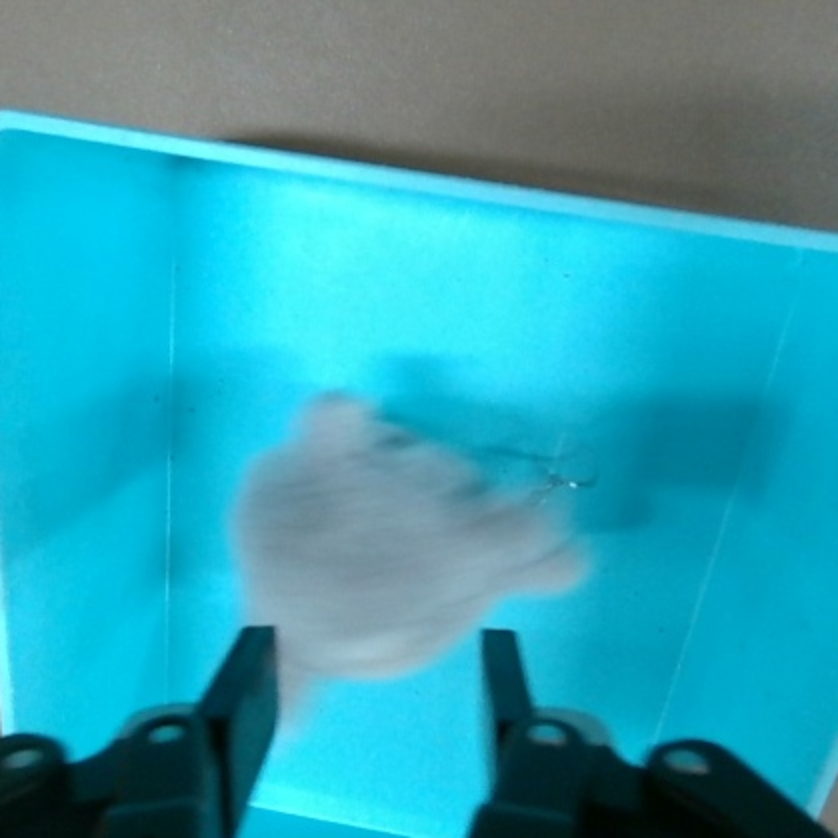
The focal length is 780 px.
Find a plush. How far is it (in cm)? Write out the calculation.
Pixel: (379, 557)
Opposite edges: (308, 406), (443, 652)
Span in the image = √((443 - 308)² + (652 - 406)²) = 281 px
Actual span ≈ 10.2 cm
Distance from the camera = focal length × actual span / span in the image = 780 × 10.2 / 281 = 28.3 cm
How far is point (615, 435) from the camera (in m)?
0.29
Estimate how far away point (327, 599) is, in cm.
25.8
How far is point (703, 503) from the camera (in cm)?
29.2
